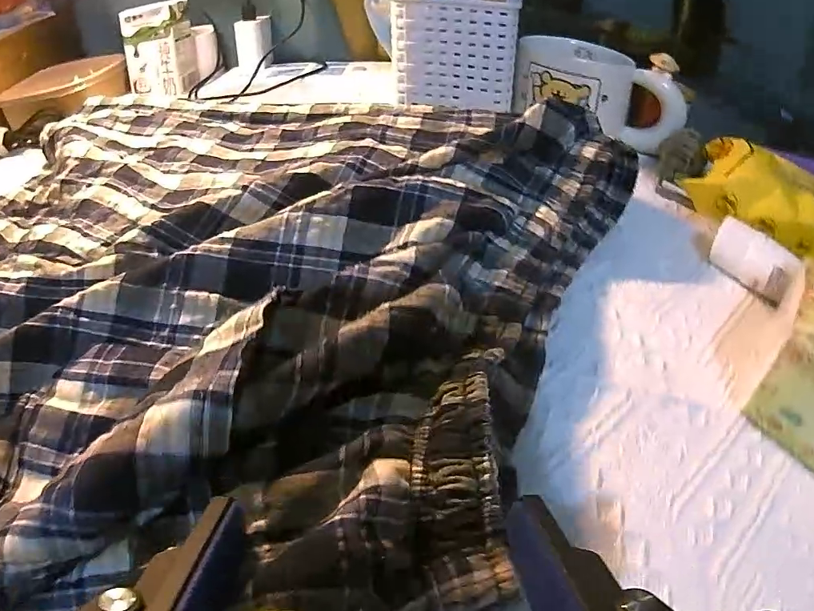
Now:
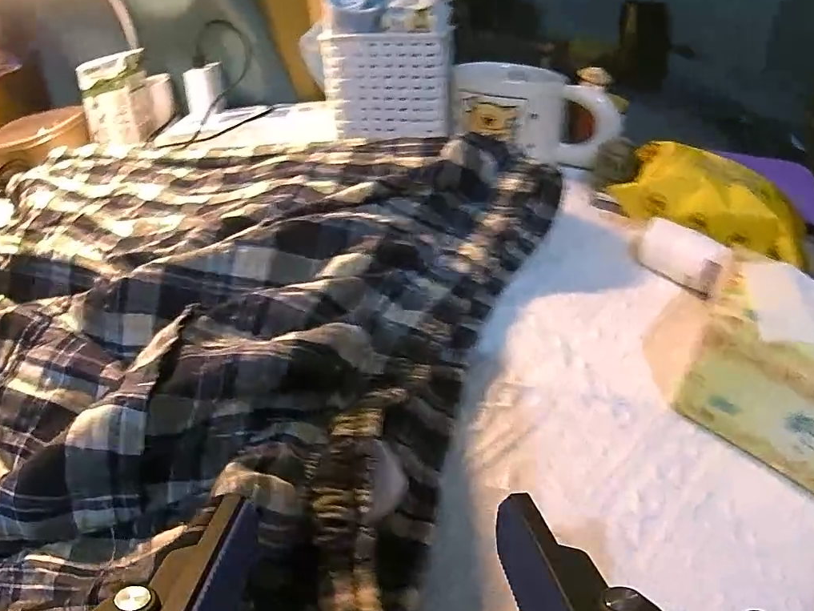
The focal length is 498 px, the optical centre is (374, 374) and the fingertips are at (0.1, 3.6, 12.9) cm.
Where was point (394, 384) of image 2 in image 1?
[490, 345]
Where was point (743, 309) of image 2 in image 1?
out of view
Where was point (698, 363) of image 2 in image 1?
[772, 374]
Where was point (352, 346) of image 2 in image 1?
[446, 305]
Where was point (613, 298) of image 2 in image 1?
[685, 295]
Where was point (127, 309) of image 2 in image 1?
[190, 287]
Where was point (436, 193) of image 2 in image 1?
[514, 156]
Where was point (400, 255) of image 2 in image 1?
[480, 217]
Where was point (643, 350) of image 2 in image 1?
[716, 353]
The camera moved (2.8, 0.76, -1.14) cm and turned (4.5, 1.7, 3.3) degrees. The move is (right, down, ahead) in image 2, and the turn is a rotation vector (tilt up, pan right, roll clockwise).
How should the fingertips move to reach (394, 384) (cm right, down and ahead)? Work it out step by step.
In image 1: (490, 345)
Lens distortion: small
Corrected for the turn = (490, 345) rotated by (-4.5, -1.7, -3.3) degrees = (474, 378)
Disparity in x = 474 − 394 = 80 px
Pixels from centre = 474 − 374 = 100 px
Depth = (focal length × move right − pixels from centre × move ahead) ÷ disparity = (498 × 2.8 − 100 × (-1.14)) ÷ 80 = (1394.4 − (-114)) ÷ 80 = 1508.4 ÷ 80 = 18.9 cm
Right of the camera = (x − centre x) × depth ÷ focal length = (394 − 374) × 18.9 ÷ 498 = 0.8 cm
Down from the camera = (y − centre y) × depth ÷ focal length = (384 − 374) × 18.9 ÷ 498 = 0.4 cm
From the fingertips = (right, down, depth) − fingertips = (0.8, 0.4, 18.9) − (0.1, 3.6, 12.9) = (0.7, -3.2, 6.0) cm
Would the fingertips close on that exact spot? no
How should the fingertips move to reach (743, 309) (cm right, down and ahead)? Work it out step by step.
In image 1: out of view, so can't triangulate
Depth ≈ 15.5 cm
Right of the camera ≈ 14.6 cm
Down from the camera ≈ -2.5 cm
From the fingertips = (right, down, depth) − fingertips = (14.6, -2.5, 15.5) − (0.1, 3.6, 12.9) = (14.5, -6.1, 2.6) cm
Would the fingertips close on that exact spot? no
